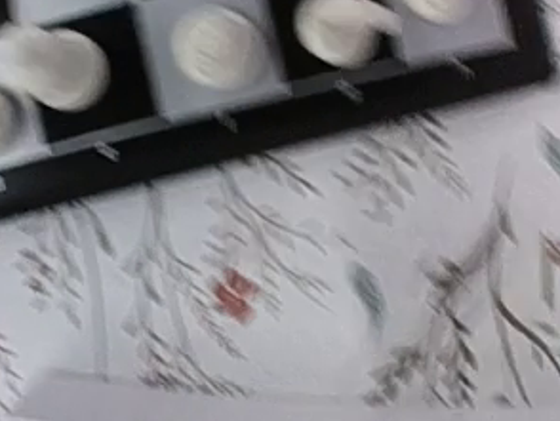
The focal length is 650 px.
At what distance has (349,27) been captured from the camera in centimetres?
15.5

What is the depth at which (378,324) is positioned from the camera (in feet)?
0.622

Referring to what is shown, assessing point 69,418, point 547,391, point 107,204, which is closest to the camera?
point 69,418

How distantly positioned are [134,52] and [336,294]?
0.290 feet

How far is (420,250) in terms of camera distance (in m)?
0.188

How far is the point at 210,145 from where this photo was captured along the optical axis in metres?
0.162

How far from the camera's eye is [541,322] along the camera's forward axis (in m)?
0.196

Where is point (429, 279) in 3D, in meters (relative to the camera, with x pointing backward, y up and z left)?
(-0.190, -0.021, -0.044)

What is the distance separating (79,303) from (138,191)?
37mm

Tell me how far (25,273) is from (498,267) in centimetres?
14.1

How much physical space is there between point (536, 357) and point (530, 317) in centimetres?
1.4

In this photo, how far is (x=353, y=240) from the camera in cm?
18.6

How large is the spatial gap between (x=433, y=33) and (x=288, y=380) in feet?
0.350

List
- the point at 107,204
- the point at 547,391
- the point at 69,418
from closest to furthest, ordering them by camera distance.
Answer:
the point at 69,418
the point at 107,204
the point at 547,391

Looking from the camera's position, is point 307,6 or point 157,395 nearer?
point 307,6

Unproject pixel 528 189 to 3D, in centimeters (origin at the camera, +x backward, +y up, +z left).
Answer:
(-19.0, 0.6, -7.6)

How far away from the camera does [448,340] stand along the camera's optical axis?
0.193 m

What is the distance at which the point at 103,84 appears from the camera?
157 mm

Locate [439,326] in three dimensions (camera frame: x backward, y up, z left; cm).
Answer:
(-19.2, -3.5, -4.8)

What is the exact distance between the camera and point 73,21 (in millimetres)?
154

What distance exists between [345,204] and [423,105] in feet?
0.119

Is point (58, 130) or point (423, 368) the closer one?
point (58, 130)

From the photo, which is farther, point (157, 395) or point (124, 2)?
point (157, 395)
